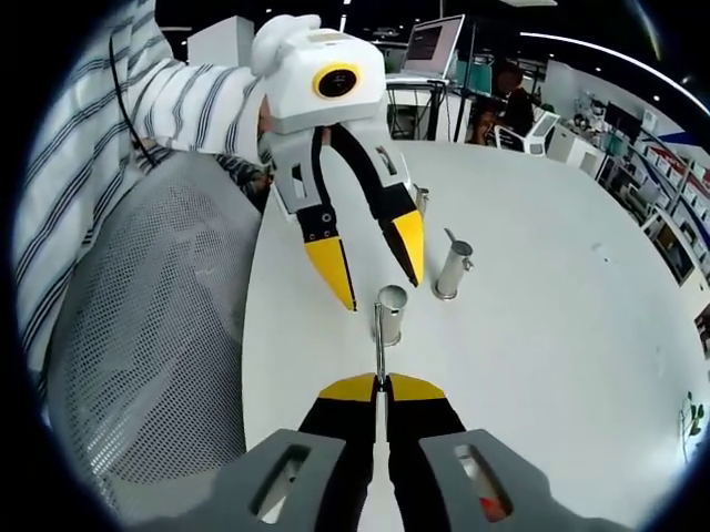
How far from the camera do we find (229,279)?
9.91 inches

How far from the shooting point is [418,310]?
22.3 centimetres

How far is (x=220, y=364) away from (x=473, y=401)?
248 mm

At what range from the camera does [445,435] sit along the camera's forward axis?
0.057 meters

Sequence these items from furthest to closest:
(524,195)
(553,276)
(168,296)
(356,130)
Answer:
1. (524,195)
2. (553,276)
3. (168,296)
4. (356,130)

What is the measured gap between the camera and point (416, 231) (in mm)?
151

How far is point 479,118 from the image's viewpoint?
1.710 metres

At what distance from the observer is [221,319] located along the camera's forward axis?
22.4cm

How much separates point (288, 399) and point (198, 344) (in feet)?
0.373

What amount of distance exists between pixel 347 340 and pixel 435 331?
0.264 feet

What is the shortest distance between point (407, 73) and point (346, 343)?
89.8cm

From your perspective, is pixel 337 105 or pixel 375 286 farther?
pixel 375 286

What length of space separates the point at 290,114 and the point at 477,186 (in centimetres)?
38.4

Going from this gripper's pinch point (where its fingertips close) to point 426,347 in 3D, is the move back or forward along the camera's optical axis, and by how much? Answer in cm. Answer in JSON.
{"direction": "forward", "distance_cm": 7.2}

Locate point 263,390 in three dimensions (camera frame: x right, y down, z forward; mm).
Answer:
(-90, 101, 167)

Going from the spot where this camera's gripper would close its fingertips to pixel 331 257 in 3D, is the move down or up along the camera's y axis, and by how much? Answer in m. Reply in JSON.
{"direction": "up", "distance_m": 0.070}

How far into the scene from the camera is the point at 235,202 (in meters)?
0.288

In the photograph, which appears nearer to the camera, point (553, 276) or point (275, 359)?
point (275, 359)

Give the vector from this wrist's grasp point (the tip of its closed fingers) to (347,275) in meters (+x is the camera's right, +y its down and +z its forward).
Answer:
(-0.017, -0.060, 0.015)

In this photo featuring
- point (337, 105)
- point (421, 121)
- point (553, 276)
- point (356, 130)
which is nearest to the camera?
point (337, 105)

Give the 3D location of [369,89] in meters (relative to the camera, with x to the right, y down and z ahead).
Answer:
(0.000, -0.113, 0.114)

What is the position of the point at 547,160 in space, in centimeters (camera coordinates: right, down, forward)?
(65.4, -41.2, 60.9)

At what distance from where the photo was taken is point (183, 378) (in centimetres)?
15.1

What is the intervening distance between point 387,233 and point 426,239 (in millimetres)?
150

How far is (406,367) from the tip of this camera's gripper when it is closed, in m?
0.069

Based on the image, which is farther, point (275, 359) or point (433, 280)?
point (433, 280)

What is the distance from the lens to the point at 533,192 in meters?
0.408
